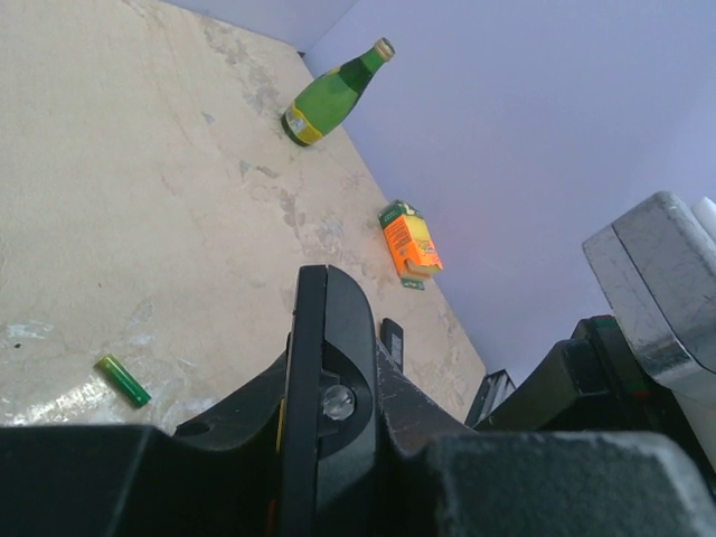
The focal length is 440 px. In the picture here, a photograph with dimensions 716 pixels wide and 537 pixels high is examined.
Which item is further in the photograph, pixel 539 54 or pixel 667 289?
pixel 539 54

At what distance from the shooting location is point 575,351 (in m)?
0.142

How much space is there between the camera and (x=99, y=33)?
17.38 inches

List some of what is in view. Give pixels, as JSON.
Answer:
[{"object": "remote control", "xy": [392, 339]}]

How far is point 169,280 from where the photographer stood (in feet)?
1.219

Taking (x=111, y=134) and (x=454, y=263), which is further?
(x=454, y=263)

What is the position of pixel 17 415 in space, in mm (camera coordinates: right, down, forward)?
(-203, 84, 251)

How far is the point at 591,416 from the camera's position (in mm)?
140

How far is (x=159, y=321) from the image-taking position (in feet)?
1.141

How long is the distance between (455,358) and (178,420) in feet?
1.634

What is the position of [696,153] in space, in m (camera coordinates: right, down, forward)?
(0.476, -0.170, 0.619)

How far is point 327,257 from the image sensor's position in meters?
0.572

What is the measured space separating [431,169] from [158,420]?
62.9 centimetres

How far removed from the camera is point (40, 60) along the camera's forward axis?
374mm

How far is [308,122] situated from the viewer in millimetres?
616

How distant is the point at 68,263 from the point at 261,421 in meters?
0.309

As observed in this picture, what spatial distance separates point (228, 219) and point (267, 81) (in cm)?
31.5

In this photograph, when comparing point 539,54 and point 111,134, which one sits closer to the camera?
point 111,134
